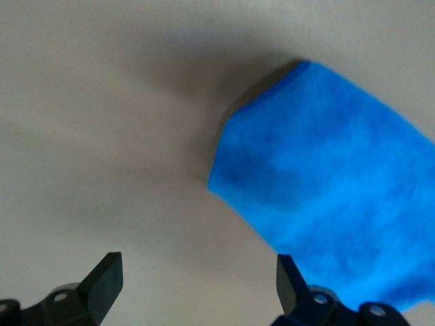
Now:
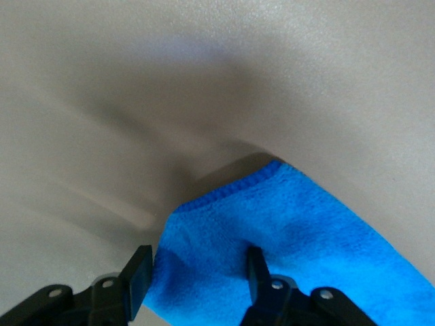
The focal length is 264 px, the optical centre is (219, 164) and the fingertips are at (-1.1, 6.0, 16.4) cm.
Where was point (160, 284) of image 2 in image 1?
[222, 172]
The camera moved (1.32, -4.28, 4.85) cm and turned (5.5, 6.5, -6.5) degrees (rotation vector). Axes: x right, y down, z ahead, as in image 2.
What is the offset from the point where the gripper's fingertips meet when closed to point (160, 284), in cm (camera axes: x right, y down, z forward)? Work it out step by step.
Match in image 1: (222, 172)
Lens distortion: small
With the camera's turn undone = (222, 172) rotated by (-5.5, -6.5, 6.5) degrees = (190, 196)
Shift in y = 196 - 284 = -88 px
Pixels from centre = 196 - 164 = 32 px
Depth = (focal length · move down - pixels from centre · move ahead) / shift = (264 · (-4.28) - 32 · 4.85) / (-88) = (-1129.92 - 155.2) / (-88) = -1285.12 / (-88) = 14.6 cm
Right of the camera = (x - centre x) · depth / focal length = (160 - 219) · 14.6 / 264 = -3.3 cm
Down from the camera = (y - centre y) · depth / focal length = (284 - 164) · 14.6 / 264 = 6.6 cm
Offset = (right, down, depth) - fingertips = (-3.3, 6.6, 14.6) - (-1.1, 6.0, 16.4) = (-2.2, 0.6, -1.8) cm
Between the fingers? maybe
